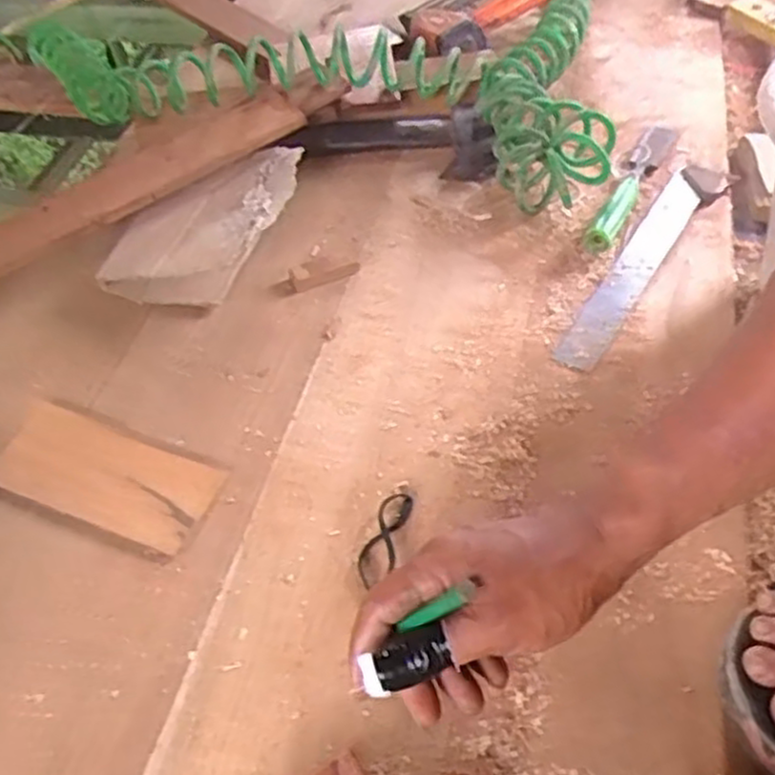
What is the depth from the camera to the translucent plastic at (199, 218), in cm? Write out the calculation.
Opposite edges: (97, 282), (302, 149)
True size across the view ≈ 23.3 cm
Size in the image = √((302 - 97)² + (282 - 149)²) = 244 px
Focal length ≈ 770 px
Depth = focal length × true size / size in the image = 770 × 23.3 / 244 = 73.5 cm
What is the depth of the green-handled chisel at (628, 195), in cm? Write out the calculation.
Opposite edges: (666, 127), (589, 251)
True size across the view ≈ 14.6 cm
Size in the image = √((666 - 589)² + (251 - 127)²) = 146 px
Depth = focal length × true size / size in the image = 770 × 14.6 / 146 = 77.0 cm
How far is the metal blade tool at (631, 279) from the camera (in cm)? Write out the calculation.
Opposite edges: (709, 170), (563, 365)
True size across the view ≈ 22.8 cm
Size in the image = √((709 - 563)² + (365 - 170)²) = 244 px
Depth = focal length × true size / size in the image = 770 × 22.8 / 244 = 72.0 cm
